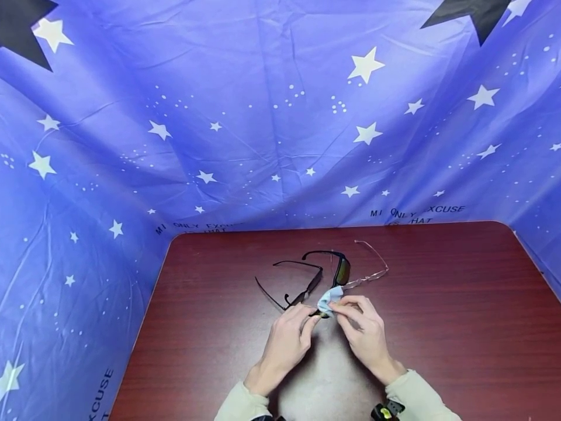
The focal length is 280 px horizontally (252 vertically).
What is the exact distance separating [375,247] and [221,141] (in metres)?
0.523

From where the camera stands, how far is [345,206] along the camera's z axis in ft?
2.398

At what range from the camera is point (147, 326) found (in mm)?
680

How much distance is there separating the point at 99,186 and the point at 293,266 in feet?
1.628

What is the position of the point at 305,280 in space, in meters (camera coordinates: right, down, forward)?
(0.066, 0.204, 0.723)

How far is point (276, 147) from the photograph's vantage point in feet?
1.784

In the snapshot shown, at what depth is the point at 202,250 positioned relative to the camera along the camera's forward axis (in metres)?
0.811

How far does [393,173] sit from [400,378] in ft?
1.501

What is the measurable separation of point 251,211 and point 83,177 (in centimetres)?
36.0

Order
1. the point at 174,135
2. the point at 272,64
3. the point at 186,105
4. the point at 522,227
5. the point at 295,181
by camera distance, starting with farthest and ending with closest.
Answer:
1. the point at 522,227
2. the point at 295,181
3. the point at 174,135
4. the point at 186,105
5. the point at 272,64

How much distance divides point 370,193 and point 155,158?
506 millimetres

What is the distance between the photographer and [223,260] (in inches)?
30.44

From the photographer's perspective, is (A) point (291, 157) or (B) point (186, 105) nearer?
(B) point (186, 105)

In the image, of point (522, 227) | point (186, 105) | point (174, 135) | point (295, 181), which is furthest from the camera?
point (522, 227)

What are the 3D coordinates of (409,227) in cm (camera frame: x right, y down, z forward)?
(39.6, 5.7, 82.2)

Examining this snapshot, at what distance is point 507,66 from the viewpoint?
440 millimetres

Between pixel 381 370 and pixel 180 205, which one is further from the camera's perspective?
pixel 180 205

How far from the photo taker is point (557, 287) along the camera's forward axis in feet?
2.005

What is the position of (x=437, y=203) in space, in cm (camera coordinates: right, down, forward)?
(42.3, -2.1, 71.6)

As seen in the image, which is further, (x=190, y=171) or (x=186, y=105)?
(x=190, y=171)

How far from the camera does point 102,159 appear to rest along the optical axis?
0.561 m

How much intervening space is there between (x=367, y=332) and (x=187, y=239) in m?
0.614

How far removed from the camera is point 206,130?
0.497m
